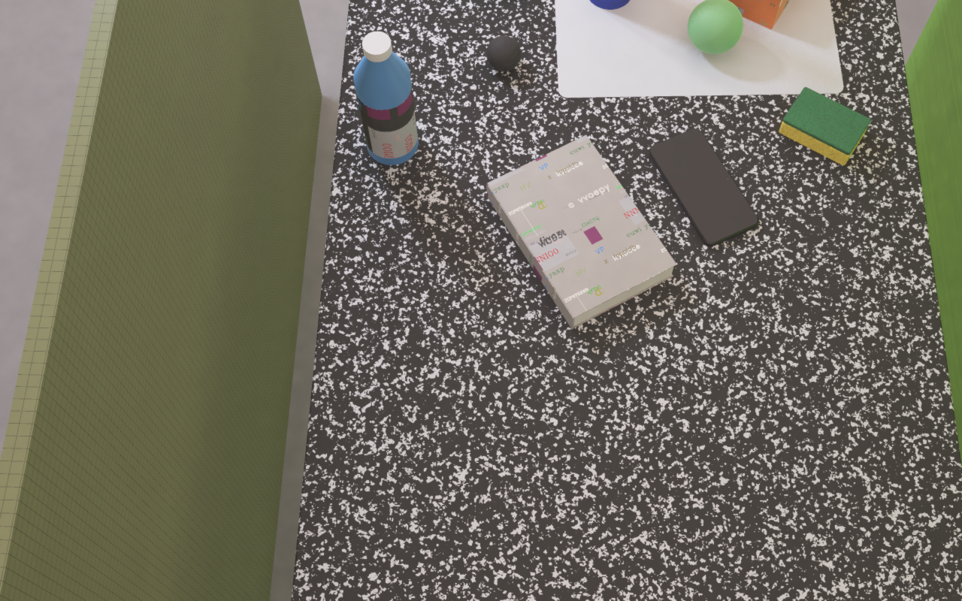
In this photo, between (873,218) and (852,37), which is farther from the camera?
(852,37)

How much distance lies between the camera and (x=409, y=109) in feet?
4.40

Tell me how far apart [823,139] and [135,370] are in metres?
0.81

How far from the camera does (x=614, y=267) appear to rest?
132.1 centimetres

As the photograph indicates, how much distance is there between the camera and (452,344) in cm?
131.9

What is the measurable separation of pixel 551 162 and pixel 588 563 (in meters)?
0.46

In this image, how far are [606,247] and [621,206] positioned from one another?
0.179 ft

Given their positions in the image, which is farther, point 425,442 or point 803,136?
point 803,136

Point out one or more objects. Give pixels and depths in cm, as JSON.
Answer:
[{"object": "ball", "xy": [503, 53], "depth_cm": 143.5}, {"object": "sponge", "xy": [824, 125], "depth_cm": 139.4}]

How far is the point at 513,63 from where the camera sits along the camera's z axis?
1.45m

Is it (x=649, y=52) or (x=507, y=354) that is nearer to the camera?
(x=507, y=354)

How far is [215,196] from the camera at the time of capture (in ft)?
4.70

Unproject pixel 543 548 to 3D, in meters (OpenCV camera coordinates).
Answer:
(0.063, 0.254, 1.222)

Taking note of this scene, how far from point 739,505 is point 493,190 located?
0.44m

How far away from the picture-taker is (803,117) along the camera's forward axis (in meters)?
1.40

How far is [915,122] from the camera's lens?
1.99 meters

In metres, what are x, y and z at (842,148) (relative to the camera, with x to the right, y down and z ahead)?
(0.418, -0.176, 1.381)

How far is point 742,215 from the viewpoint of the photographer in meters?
1.37
